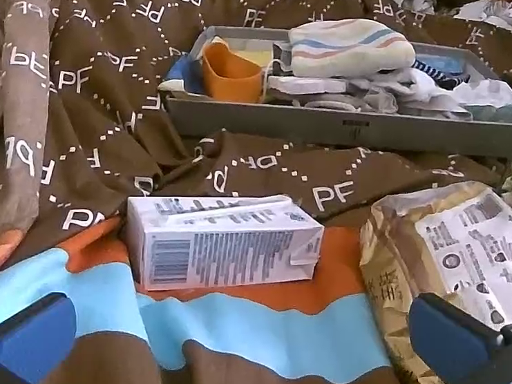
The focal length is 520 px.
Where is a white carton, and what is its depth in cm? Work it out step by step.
Location: (222, 243)
Edge pixels: (127, 243), (321, 242)
Apparent size = √((321 − 127)² + (243 − 242)²) = 194 px
Physical size ≈ 11.8 cm
Depth = focal length × physical size ÷ apparent size = 520 × 11.8 ÷ 194 = 31.6 cm
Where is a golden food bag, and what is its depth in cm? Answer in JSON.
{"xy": [464, 277], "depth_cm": 25.3}
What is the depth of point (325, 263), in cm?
33.0
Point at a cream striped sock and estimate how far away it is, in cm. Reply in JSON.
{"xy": [350, 46], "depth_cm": 50.5}
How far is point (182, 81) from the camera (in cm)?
47.5
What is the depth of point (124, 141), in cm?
40.1
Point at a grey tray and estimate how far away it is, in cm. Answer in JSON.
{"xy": [347, 132], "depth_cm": 45.5}
